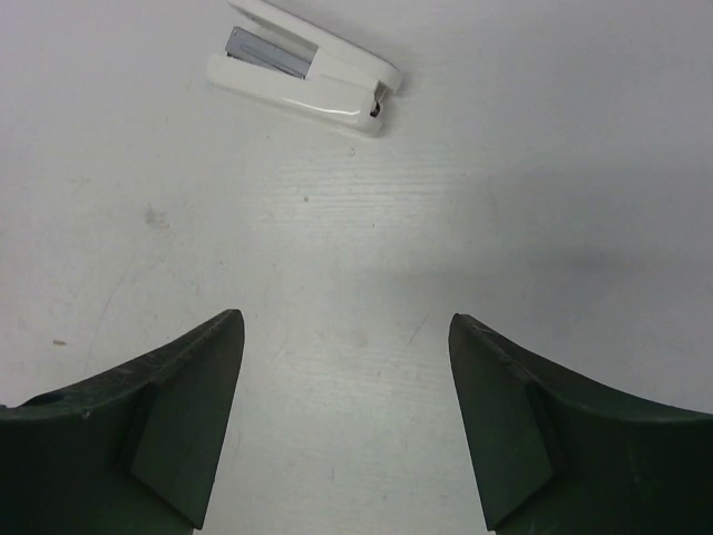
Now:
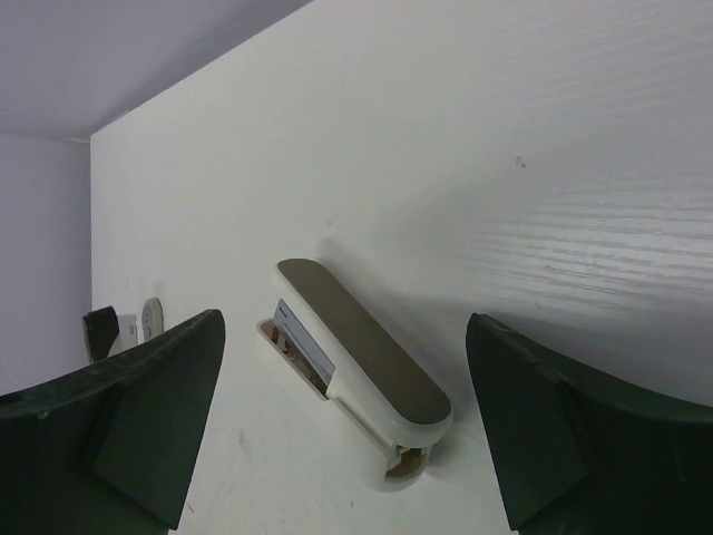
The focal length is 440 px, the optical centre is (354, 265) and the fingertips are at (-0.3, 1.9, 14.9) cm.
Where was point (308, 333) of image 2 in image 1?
[276, 41]
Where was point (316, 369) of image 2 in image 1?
[286, 69]
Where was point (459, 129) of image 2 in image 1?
out of view
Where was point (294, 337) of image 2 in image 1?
[256, 51]
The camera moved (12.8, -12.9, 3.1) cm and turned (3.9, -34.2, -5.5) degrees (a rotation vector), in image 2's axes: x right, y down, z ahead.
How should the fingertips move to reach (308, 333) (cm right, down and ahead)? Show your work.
Same point in image 1: (276, 41)
Lens distortion: small
With the camera's turn undone = (276, 41) rotated by (-3.9, 34.2, 5.5) degrees = (572, 66)
Parallax in y = 66 - 333 = -267 px
Pixels from centre = 66 - 265 = -199 px
Depth = (focal length · move down - pixels from centre · move ahead) / parallax = (440 · (-12.9) - (-199) · 3.1) / (-267) = (-5676 - (-616.9)) / (-267) = -5059.1 / (-267) = 18.9 cm
Right of the camera = (x - centre x) · depth / focal length = (308 - 354) · 18.9 / 440 = -2.0 cm
Down from the camera = (y - centre y) · depth / focal length = (333 - 265) · 18.9 / 440 = 2.9 cm
Offset = (right, down, depth) - fingertips = (-2.0, 2.9, 18.9) - (-0.3, 1.9, 14.9) = (-1.7, 1.0, 4.0) cm
Is that point where the fingertips would close? no
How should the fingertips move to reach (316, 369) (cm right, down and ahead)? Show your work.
Same point in image 1: (286, 69)
Lens distortion: small
With the camera's turn undone = (286, 69) rotated by (-3.9, 34.2, 5.5) degrees = (581, 94)
Parallax in y = 94 - 369 = -275 px
Pixels from centre = 94 - 265 = -171 px
Depth = (focal length · move down - pixels from centre · move ahead) / parallax = (440 · (-12.9) - (-171) · 3.1) / (-275) = (-5676 - (-530.1)) / (-275) = -5145.9 / (-275) = 18.7 cm
Right of the camera = (x - centre x) · depth / focal length = (316 - 354) · 18.7 / 440 = -1.6 cm
Down from the camera = (y - centre y) · depth / focal length = (369 - 265) · 18.7 / 440 = 4.4 cm
Offset = (right, down, depth) - fingertips = (-1.6, 4.4, 18.7) - (-0.3, 1.9, 14.9) = (-1.3, 2.5, 3.8) cm
Is that point where the fingertips would close? no
